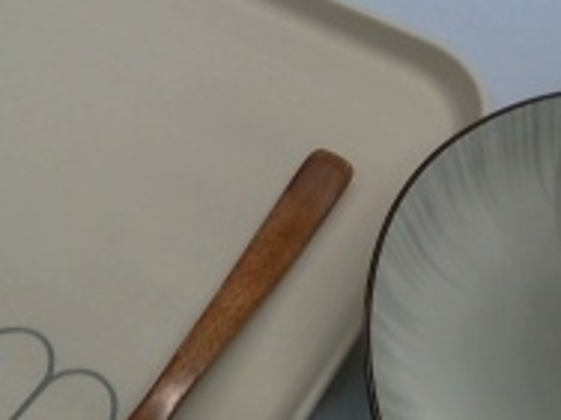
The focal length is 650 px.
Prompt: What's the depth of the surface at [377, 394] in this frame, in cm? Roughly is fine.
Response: 14 centimeters

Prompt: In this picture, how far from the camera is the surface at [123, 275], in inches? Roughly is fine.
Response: 8 inches

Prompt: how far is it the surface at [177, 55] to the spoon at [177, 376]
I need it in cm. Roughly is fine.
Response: 13 centimeters

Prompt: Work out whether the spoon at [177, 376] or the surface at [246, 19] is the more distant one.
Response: the surface at [246, 19]

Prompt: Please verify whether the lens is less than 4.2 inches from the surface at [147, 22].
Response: no

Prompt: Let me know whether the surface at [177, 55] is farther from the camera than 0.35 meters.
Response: no

